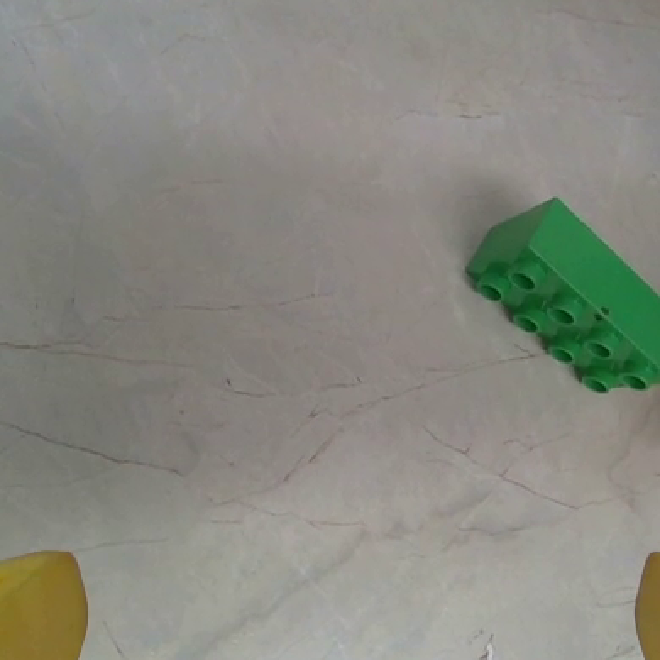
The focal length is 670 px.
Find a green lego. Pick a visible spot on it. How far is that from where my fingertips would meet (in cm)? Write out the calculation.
Where the fingertips would meet: at (361, 590), depth ≈ 9.3 cm
Green lego: at (562, 285), depth ≈ 18.4 cm
Forward = object depth - fingertip depth = 18.4 - 9.3 = 9.1 cm
Right of the fingertips ≈ 5.7 cm
Down from the fingertips ≈ -5.0 cm
Straight-line distance = √(forward² + right² + down²) = √(9.1² + 5.7² + (-5.0)²) = 11.8 cm
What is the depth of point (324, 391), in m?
0.184
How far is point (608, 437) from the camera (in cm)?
22.2
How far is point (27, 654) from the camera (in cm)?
7.9
